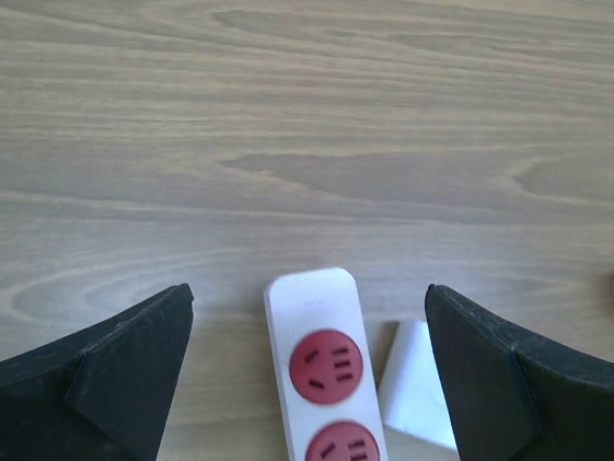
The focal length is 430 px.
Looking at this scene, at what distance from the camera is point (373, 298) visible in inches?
9.73

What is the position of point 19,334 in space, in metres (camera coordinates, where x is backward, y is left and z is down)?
(-0.215, 0.143, 0.052)

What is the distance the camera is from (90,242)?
22.9 cm

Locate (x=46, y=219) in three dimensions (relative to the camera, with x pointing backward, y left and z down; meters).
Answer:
(-0.228, 0.136, -0.006)

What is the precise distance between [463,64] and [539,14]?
80 millimetres

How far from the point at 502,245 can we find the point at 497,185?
40mm

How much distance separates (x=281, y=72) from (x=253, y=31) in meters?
0.032

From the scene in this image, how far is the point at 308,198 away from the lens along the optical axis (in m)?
0.253

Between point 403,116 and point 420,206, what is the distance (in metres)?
0.060

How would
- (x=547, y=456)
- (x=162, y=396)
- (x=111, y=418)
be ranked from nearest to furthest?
(x=547, y=456) → (x=111, y=418) → (x=162, y=396)

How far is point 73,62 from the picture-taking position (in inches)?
9.72

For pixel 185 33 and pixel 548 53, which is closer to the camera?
pixel 185 33

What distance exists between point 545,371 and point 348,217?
0.613ft

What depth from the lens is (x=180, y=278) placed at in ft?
0.763

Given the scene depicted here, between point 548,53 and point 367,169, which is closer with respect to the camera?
point 367,169

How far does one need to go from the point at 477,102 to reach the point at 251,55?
0.152m

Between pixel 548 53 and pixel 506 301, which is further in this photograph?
pixel 548 53

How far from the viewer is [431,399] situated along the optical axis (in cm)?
21.1

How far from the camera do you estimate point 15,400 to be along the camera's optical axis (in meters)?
0.067

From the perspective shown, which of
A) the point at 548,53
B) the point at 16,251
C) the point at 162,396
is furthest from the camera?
the point at 548,53

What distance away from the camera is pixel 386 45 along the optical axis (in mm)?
283

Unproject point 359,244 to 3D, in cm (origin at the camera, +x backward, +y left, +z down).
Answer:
(-25.2, -3.1, 0.8)

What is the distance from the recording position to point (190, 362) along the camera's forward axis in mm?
225
